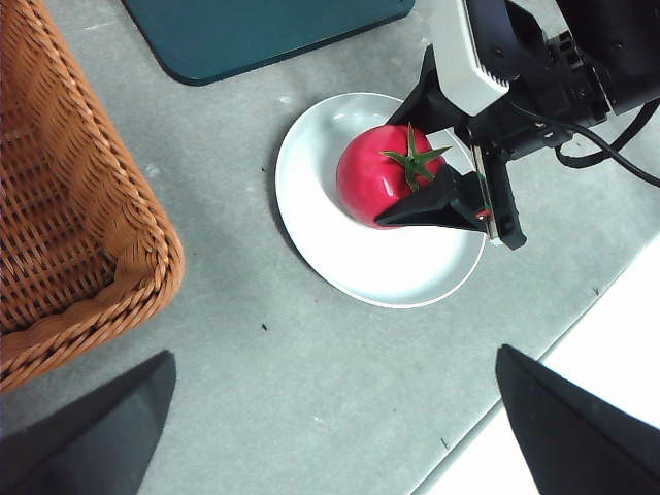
Q: For alignment with the basket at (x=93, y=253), what lateral step should the arm take (centimeters)?
A: 16 centimetres to the left
Q: Find the gripper displacement, left-right and up-down in the camera view, that aligns it with the tomato. In centimeters, please.
A: 3 centimetres to the right; 1 centimetre up
Q: remaining gripper advance to the tomato (centimeters)?
A: 22 centimetres
